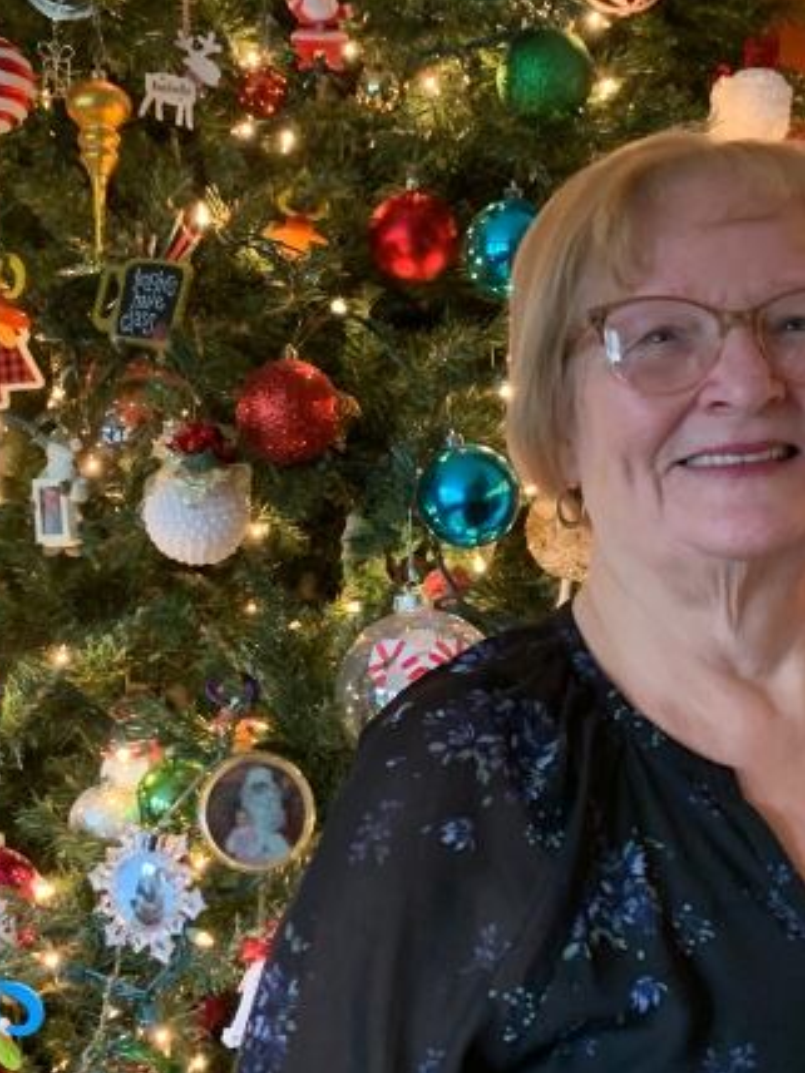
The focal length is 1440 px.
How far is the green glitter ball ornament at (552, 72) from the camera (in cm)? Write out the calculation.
Endpoints: (502, 72), (592, 72)
Real size ≈ 8.5 cm
Size in the image = 592 − 502 = 90 px
Depth = focal length × real size ÷ size in the image = 1440 × 8.5 ÷ 90 = 136.0 cm
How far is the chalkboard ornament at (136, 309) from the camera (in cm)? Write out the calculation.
Endpoints: (96, 302), (184, 302)
Real size ≈ 8.0 cm
Size in the image = 184 − 96 = 88 px
Depth = focal length × real size ÷ size in the image = 1440 × 8.0 ÷ 88 = 130.9 cm
